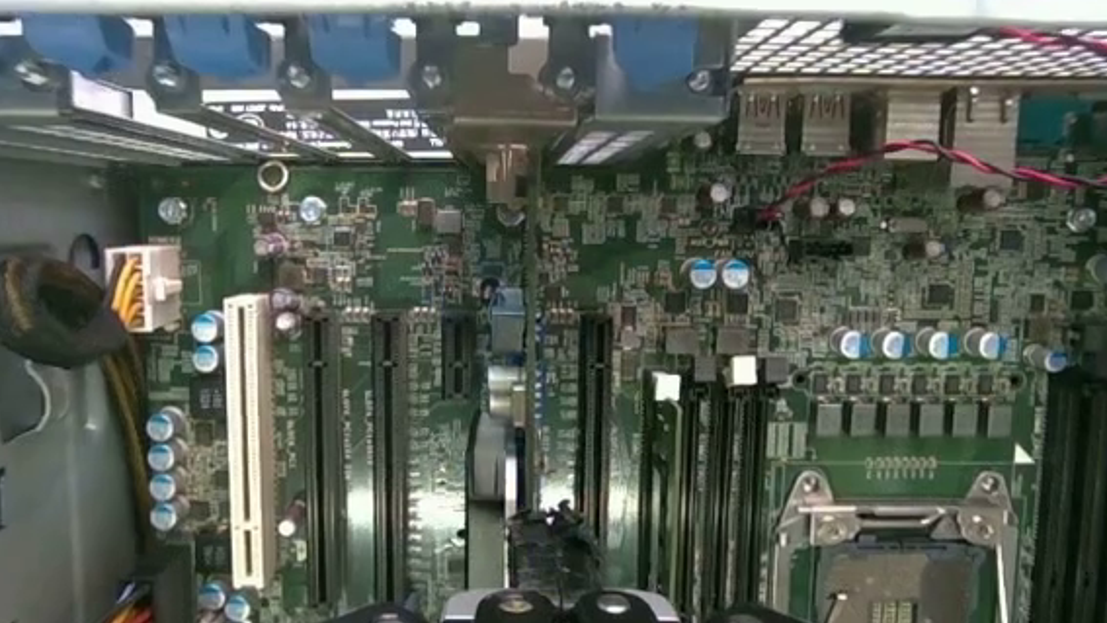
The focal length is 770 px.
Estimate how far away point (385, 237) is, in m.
0.23
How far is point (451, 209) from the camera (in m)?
0.23
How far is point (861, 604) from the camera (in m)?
0.24
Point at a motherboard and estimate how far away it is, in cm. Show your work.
Position in the image: (770, 399)
Edge pixels: (149, 375), (1045, 409)
Span in pixels = √((1045 − 149)² + (409 − 375)²) = 897 px
Actual span ≈ 27.3 cm
Distance from the camera = focal length × actual span / span in pixels = 770 × 27.3 / 897 = 23.4 cm
